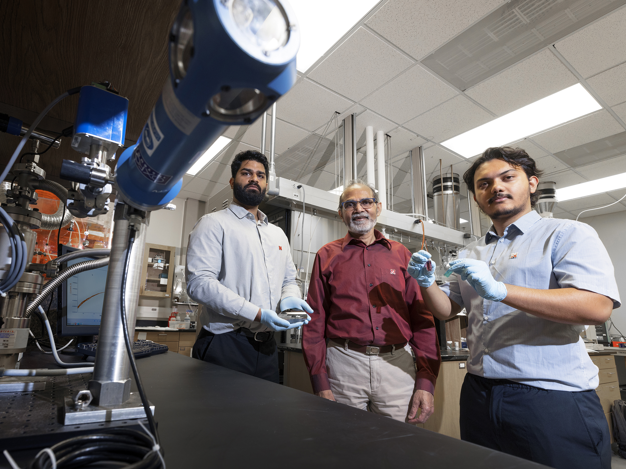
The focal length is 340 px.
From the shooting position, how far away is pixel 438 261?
11.8 ft

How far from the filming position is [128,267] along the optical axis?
413 millimetres

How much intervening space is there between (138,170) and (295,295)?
3.36 feet

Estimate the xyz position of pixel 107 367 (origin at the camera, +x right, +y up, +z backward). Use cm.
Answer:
(-24, -15, -39)

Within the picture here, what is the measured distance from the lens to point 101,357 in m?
0.39

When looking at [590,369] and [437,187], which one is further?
[437,187]

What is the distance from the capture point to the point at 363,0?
207cm

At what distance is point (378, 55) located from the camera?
248cm

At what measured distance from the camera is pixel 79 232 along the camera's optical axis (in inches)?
130

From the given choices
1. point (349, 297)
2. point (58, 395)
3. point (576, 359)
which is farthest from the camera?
point (349, 297)

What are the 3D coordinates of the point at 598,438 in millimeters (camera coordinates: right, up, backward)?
(746, -535, -927)

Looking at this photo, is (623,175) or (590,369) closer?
(590,369)

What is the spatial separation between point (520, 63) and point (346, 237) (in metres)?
2.05

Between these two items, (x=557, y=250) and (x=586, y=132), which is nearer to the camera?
(x=557, y=250)

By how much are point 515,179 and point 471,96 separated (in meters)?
2.02

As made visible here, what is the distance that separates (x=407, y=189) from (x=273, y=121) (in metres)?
2.87

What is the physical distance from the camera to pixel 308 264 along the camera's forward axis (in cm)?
245

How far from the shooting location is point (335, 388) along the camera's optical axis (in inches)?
55.5

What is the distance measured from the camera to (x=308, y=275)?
2.52 metres

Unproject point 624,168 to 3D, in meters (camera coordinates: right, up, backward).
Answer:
(3.74, 0.80, -4.27)

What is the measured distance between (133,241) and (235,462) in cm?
27

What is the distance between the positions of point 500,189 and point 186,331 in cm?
330

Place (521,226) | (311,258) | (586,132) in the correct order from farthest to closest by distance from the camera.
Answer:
(586,132) > (311,258) > (521,226)
